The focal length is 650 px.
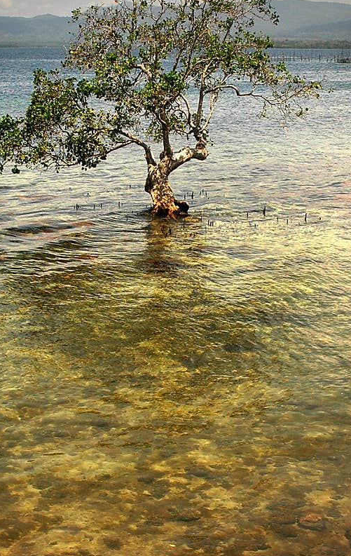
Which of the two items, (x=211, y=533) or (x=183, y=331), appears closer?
(x=211, y=533)

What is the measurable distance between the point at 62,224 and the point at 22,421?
56.1 feet

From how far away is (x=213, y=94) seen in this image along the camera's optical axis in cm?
2849

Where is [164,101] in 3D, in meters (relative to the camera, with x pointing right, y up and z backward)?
(-0.46, 6.94, -26.87)

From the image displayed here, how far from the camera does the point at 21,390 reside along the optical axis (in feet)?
43.5

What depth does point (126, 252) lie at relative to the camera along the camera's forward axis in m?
24.3

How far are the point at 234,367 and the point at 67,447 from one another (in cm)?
473

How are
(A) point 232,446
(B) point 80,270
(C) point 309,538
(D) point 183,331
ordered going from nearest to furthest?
(C) point 309,538
(A) point 232,446
(D) point 183,331
(B) point 80,270

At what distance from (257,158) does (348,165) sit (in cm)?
666

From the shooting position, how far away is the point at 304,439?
11.5 metres

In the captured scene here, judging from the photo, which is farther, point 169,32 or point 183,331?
point 169,32

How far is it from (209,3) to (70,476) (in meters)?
21.7

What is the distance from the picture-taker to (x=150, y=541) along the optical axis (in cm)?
885

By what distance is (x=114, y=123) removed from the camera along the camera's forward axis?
27435 millimetres

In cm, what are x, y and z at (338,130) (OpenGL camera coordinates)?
(1452, 1296, -6047)

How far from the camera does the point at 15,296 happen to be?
19320 mm

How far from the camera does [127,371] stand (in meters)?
14.3

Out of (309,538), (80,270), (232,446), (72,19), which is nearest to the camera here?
(309,538)

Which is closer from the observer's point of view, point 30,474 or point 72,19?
point 30,474

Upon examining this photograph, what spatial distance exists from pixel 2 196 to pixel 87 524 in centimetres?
2636

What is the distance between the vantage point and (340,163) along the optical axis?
143ft

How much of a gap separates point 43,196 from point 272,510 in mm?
26625

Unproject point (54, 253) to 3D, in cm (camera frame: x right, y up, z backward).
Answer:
(-440, 87, -2398)
